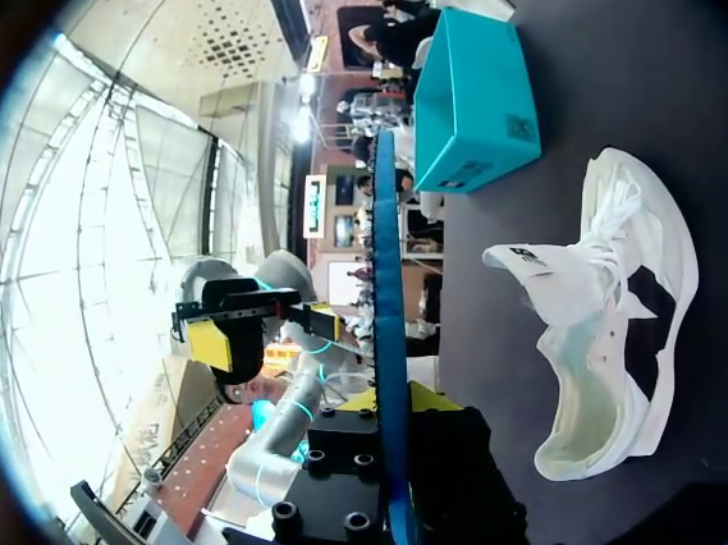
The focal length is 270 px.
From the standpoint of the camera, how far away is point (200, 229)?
16.592ft

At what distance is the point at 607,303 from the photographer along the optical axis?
11.9cm

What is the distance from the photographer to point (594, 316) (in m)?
0.122

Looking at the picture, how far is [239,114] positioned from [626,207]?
6.633 m

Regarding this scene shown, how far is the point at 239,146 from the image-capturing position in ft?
17.439

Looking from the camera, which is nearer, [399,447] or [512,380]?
[399,447]

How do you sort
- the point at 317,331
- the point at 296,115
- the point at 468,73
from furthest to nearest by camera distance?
the point at 296,115, the point at 468,73, the point at 317,331

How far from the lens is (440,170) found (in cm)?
46.6

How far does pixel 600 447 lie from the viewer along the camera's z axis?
10.9cm

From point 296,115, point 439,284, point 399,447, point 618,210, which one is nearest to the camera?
point 399,447

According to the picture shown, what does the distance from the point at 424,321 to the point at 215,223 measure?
5125 mm

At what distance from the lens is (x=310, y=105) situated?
5564 millimetres

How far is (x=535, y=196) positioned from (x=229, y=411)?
4.801 meters

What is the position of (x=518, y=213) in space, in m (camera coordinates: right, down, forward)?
(0.259, -0.105, 0.395)

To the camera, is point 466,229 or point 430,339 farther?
point 430,339

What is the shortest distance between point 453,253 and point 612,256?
0.676m

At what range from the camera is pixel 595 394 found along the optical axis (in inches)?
5.38

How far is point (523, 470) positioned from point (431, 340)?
2.569 metres

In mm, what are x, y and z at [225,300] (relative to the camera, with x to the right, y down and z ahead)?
(-131, 24, 230)

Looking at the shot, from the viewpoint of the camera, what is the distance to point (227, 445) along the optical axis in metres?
2.693

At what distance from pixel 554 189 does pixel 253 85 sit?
649.0 centimetres

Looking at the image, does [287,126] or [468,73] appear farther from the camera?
[287,126]

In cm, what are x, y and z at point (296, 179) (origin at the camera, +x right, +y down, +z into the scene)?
(-178.2, -236.8, 650.3)
